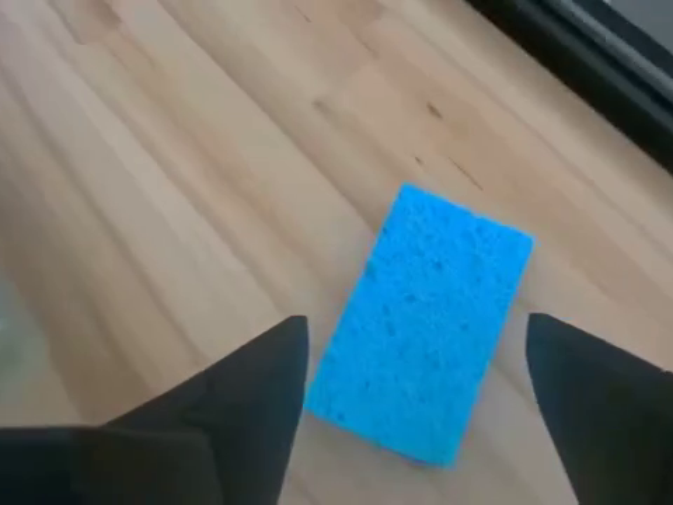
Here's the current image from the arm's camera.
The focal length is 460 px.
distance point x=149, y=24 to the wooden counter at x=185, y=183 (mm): 104
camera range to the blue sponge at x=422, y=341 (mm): 178
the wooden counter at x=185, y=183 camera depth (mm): 223
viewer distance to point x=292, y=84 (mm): 238
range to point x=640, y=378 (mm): 68
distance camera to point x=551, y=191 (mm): 208
